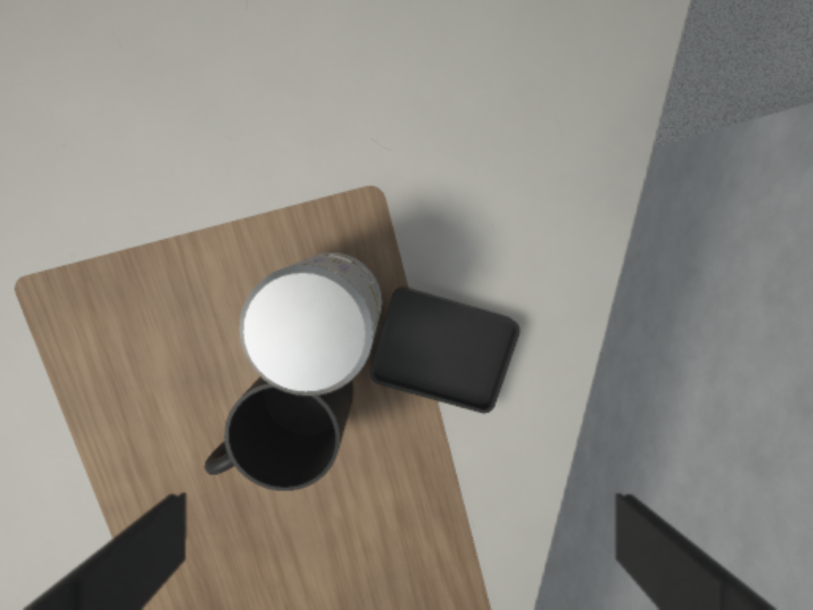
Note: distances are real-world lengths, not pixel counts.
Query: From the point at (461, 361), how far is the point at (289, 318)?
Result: approximately 161 millimeters
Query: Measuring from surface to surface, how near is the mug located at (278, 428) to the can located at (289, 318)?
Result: approximately 3 millimeters
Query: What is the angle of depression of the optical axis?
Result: approximately 80°
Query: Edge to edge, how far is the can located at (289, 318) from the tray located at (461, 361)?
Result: approximately 5 millimeters
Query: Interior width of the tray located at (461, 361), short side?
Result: approximately 70 millimeters
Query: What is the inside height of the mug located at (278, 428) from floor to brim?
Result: approximately 77 millimeters
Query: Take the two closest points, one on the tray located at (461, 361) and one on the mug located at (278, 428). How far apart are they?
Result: approximately 17 millimeters
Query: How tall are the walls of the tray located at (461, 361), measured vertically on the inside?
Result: approximately 11 millimeters
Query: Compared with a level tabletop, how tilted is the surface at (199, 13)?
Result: approximately 0°
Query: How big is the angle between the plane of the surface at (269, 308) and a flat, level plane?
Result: approximately 0°
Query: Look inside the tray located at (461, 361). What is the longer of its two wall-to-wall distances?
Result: approximately 93 millimeters
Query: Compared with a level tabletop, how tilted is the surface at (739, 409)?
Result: approximately 90°
